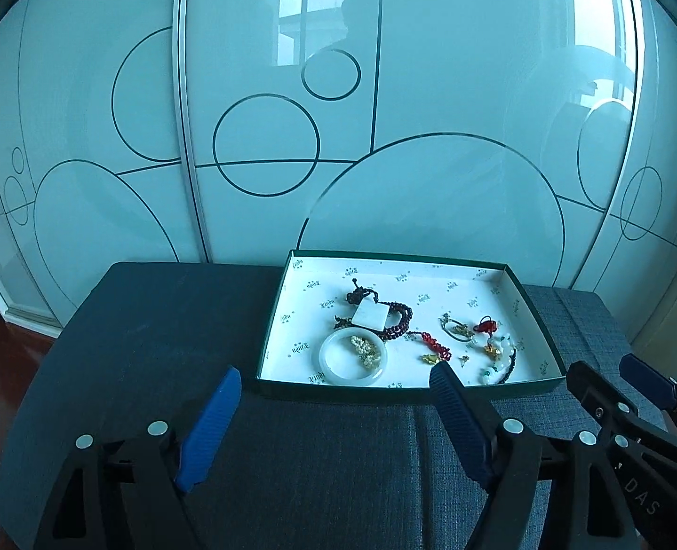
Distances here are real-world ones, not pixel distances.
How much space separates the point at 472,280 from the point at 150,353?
1.500 feet

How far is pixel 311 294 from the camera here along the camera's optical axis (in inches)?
14.73

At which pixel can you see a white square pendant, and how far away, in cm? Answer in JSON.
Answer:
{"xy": [370, 317], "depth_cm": 31.2}

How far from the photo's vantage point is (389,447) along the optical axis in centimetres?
21.6

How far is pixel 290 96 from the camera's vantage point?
1.021ft

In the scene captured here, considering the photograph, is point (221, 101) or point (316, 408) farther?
point (221, 101)

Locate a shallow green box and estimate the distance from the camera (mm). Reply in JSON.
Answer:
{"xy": [522, 310], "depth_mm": 342}

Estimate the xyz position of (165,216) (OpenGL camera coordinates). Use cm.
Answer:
(-29.0, 10.4, -41.6)

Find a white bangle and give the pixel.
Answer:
(328, 369)

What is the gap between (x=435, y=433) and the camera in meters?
0.226

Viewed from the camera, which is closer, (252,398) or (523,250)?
(252,398)

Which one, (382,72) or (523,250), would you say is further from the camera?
(523,250)

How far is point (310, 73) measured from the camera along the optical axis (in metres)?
0.293

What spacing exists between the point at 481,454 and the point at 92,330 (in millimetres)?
456

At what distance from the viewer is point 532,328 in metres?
0.315

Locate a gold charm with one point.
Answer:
[430, 359]

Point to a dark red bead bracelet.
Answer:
(403,319)

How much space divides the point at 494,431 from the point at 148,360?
0.339 meters

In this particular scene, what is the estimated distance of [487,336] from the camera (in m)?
0.323

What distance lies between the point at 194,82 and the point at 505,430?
0.453 metres

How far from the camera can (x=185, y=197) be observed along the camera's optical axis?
39.8 cm

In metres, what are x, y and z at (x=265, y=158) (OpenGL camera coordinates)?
(-0.099, 0.162, -0.363)
